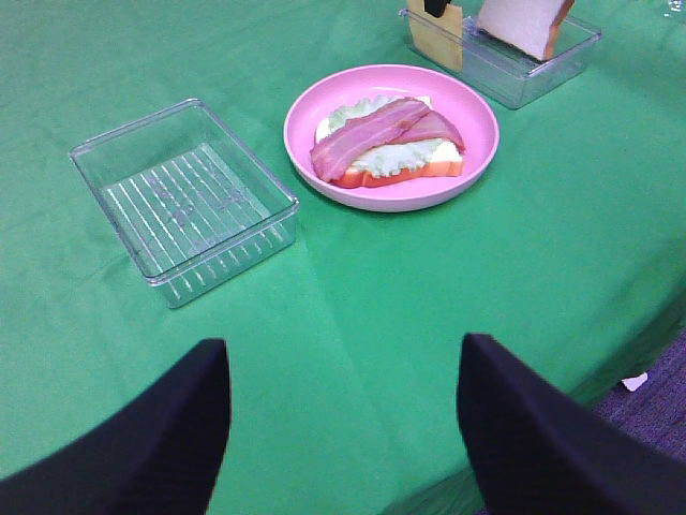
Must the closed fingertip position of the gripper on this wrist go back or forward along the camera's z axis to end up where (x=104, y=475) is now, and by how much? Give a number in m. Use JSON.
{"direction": "back", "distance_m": 0.053}

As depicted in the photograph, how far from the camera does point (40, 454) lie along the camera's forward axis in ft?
1.171

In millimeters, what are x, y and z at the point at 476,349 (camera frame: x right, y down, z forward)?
(27, 23, 107)

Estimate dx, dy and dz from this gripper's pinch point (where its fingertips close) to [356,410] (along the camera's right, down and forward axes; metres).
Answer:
(0.011, 0.091, 0.250)

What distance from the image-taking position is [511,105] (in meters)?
0.585

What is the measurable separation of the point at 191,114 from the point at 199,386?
1.569 feet

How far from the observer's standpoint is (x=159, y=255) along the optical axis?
0.464 m

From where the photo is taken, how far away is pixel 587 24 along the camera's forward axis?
2.019ft

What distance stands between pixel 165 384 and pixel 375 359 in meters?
0.313

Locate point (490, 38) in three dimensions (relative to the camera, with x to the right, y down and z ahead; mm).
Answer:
(191, -251, 681)

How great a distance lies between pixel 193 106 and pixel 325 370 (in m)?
0.299

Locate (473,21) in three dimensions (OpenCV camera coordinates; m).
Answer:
(0.175, -0.281, 0.706)

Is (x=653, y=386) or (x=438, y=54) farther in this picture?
(x=653, y=386)

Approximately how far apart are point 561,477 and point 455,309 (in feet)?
1.170

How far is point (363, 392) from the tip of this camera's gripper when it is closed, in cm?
27.1

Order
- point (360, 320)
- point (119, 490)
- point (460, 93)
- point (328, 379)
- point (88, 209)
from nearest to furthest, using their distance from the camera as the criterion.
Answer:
point (119, 490), point (328, 379), point (360, 320), point (88, 209), point (460, 93)

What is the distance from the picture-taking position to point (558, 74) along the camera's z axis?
23.28 inches

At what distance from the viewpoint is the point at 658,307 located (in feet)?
1.412

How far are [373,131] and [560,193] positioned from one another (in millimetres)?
186

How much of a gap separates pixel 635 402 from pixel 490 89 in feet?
2.553

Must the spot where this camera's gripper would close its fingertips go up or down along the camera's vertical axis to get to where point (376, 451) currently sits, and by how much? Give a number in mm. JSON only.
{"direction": "down", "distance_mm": 112}

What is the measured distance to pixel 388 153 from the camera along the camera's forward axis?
1.653 ft

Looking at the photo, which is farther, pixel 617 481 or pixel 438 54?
pixel 438 54

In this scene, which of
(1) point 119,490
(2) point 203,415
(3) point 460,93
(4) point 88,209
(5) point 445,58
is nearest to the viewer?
(1) point 119,490

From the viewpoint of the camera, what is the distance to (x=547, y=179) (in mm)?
514

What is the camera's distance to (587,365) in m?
0.404
